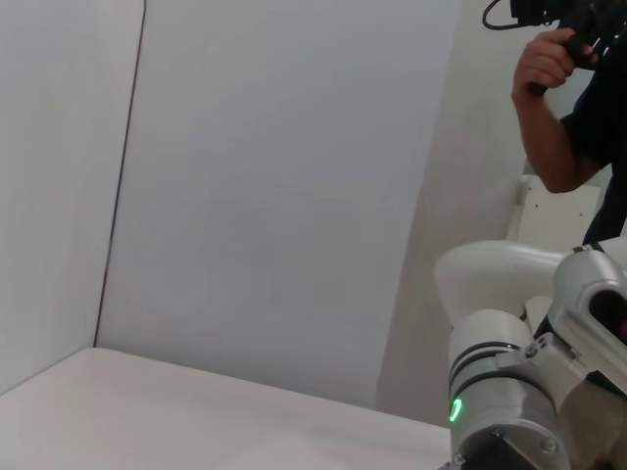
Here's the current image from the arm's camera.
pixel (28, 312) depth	63 cm.
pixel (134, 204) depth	78 cm.
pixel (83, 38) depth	63 cm.
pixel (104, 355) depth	77 cm.
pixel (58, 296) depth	69 cm.
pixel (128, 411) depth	63 cm.
